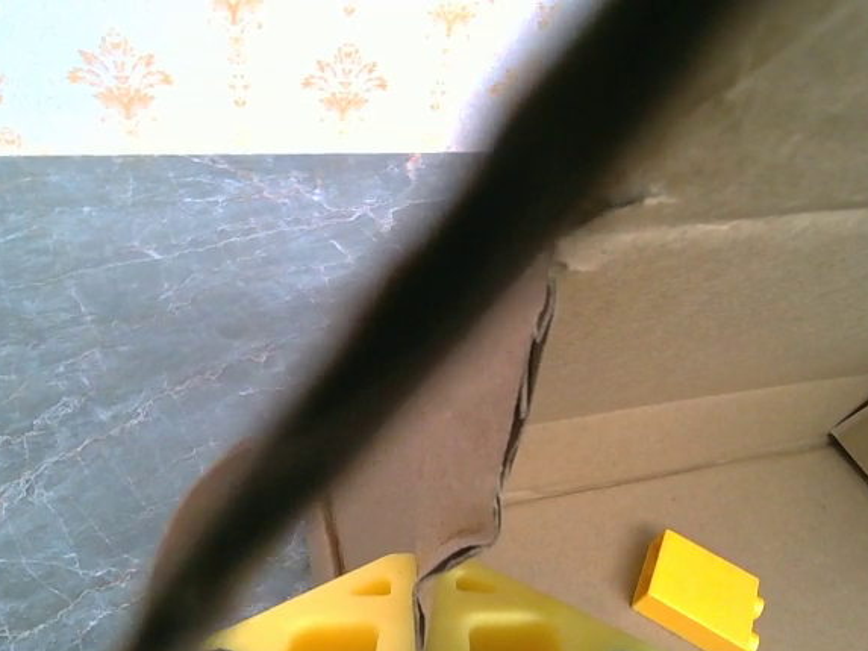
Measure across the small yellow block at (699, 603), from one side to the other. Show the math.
True span: about 3.5 cm
Edge pixels: (680, 638), (724, 559)
Span in pixels = sqrt((724 - 680)^2 + (638 - 559)^2) = 90 px
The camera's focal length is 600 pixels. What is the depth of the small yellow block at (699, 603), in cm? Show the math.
Distance = focal length * true span / span in pixels = 600 * 3.5 / 90 = 23.3 cm
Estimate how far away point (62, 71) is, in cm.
35.8
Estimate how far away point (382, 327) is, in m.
0.312
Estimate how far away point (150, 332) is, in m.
0.285
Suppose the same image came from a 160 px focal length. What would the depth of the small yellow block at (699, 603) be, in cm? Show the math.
Distance = focal length * true span / span in pixels = 160 * 3.5 / 90 = 6.2 cm
